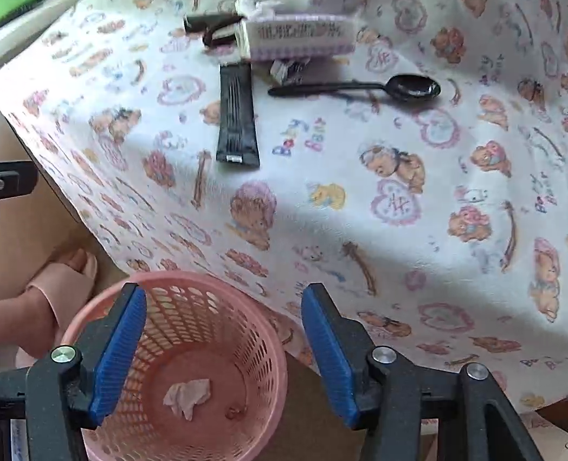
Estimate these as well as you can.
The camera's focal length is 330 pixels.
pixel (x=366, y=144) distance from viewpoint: 17.8 cm
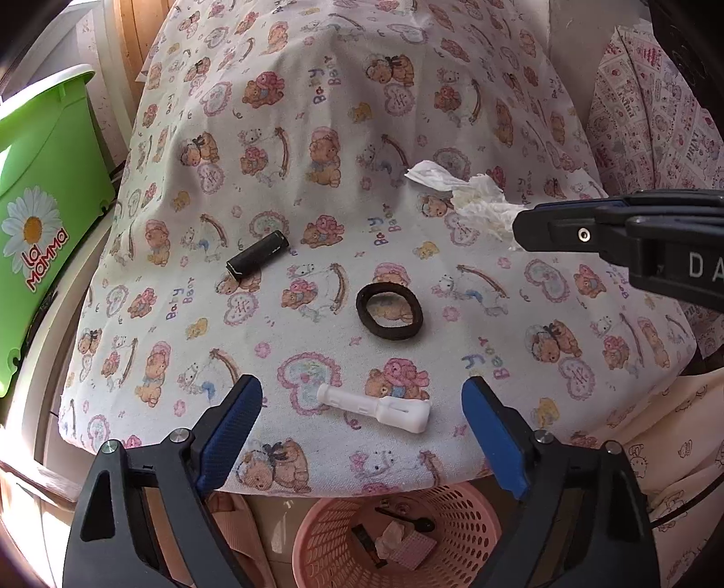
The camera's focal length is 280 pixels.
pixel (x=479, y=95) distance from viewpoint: 17.1 cm
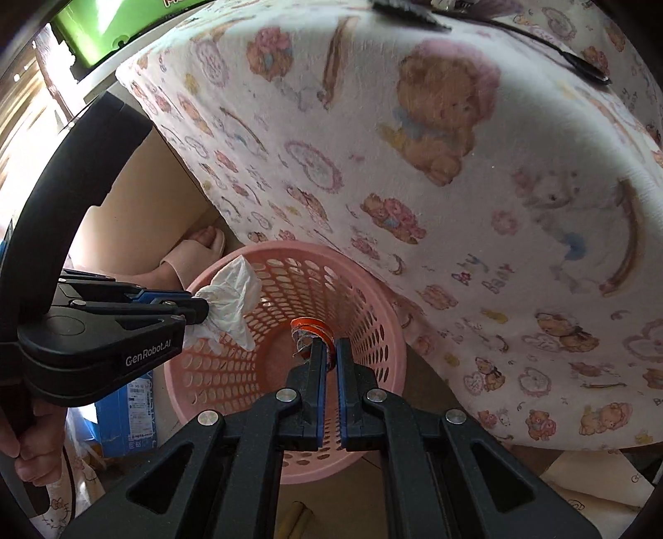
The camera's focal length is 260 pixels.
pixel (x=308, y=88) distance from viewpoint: 6.5 cm
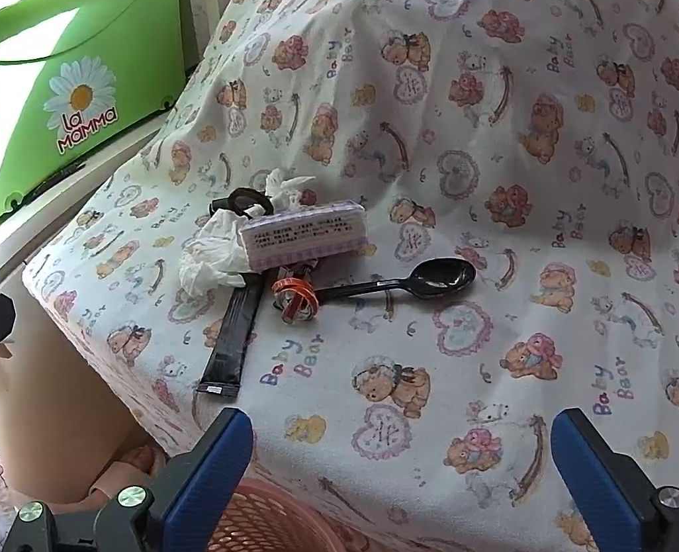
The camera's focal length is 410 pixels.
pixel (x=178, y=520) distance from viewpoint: 6.7 cm
